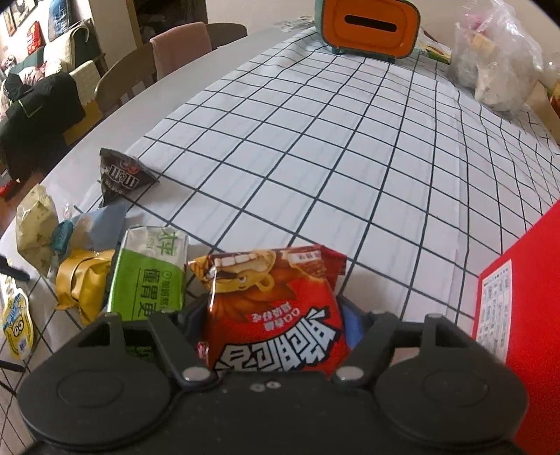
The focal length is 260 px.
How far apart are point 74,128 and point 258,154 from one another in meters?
1.69

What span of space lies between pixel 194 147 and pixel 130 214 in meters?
0.10

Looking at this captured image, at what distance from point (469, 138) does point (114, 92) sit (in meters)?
0.65

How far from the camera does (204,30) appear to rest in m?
0.48

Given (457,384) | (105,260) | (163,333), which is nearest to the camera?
(457,384)

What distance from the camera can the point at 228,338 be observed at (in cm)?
11.0

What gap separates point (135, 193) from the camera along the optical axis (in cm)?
21.9

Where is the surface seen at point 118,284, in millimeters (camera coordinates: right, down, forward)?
(-93, 27, 133)

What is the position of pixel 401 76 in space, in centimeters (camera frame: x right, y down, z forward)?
(22.6, -29.1, 35.8)

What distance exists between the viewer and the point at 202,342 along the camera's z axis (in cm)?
11.0

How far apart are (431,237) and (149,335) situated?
8.30 inches

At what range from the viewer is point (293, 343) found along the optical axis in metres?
0.11

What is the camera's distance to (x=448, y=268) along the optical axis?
0.18m

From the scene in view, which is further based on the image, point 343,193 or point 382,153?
point 382,153

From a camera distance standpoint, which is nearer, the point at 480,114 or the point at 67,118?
the point at 480,114

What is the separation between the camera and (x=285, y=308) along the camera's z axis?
0.386 feet

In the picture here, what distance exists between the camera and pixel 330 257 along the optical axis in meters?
0.14

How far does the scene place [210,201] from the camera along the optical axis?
0.694 feet

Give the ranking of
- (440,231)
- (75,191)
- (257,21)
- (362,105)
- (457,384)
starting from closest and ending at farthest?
(457,384) < (440,231) < (75,191) < (362,105) < (257,21)

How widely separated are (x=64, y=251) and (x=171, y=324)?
0.580ft

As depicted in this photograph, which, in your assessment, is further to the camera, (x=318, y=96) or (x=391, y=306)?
(x=318, y=96)

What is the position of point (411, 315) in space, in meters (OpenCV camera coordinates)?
(0.095, 0.054, 0.159)

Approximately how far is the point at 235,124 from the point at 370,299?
226 millimetres
